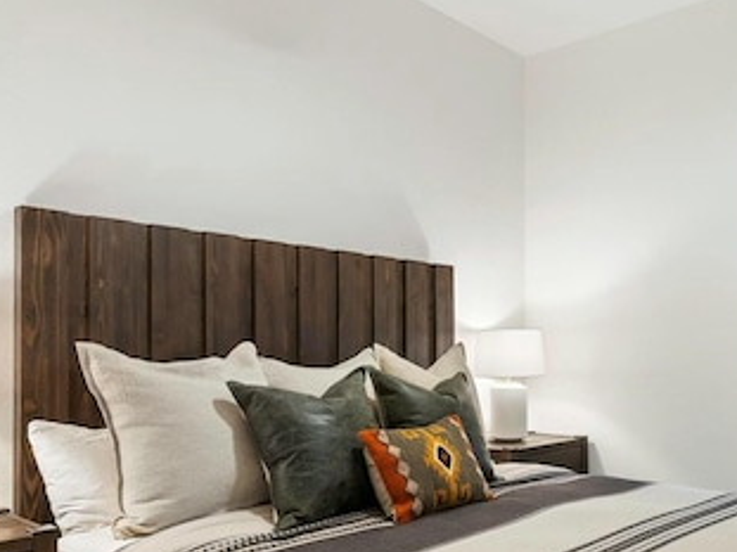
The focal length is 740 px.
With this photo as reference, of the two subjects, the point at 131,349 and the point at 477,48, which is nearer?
the point at 131,349

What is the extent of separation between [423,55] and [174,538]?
268 centimetres

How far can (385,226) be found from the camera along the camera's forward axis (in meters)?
3.58

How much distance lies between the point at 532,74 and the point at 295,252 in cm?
204

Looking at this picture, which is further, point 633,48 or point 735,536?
point 633,48

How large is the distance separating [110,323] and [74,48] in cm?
91

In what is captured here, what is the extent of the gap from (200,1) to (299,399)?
1613 mm

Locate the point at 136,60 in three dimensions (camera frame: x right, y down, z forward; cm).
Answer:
(-78, -74, 286)

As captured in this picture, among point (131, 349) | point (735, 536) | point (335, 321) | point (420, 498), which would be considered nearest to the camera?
point (735, 536)

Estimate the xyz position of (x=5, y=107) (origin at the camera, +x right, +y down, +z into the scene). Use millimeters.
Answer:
(-1078, -498, 2571)

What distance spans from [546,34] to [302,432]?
2796 millimetres

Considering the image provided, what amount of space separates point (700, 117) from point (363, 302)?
1.86 metres

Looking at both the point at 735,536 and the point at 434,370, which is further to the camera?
the point at 434,370

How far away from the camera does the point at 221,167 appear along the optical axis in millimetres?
3047

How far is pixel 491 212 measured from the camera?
4079 millimetres

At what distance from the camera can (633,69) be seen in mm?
3794

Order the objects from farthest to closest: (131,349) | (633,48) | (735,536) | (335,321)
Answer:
(633,48), (335,321), (131,349), (735,536)

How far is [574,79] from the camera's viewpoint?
13.4ft

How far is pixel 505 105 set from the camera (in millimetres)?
4234

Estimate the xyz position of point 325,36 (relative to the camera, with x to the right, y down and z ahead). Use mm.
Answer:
(-158, -1024, 3420)

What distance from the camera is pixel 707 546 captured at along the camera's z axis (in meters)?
1.66

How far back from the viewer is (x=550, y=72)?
4219mm

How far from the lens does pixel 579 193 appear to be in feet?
13.1
